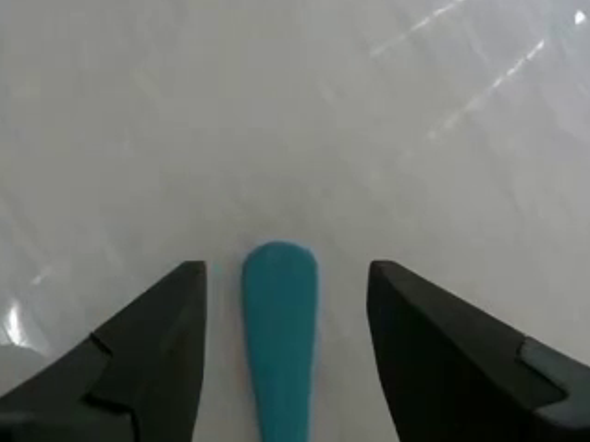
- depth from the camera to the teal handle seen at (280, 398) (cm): 13.7
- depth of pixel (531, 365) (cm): 7.3
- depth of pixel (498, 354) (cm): 7.5
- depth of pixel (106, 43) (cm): 14.1
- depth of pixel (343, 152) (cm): 15.1
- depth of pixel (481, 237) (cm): 15.6
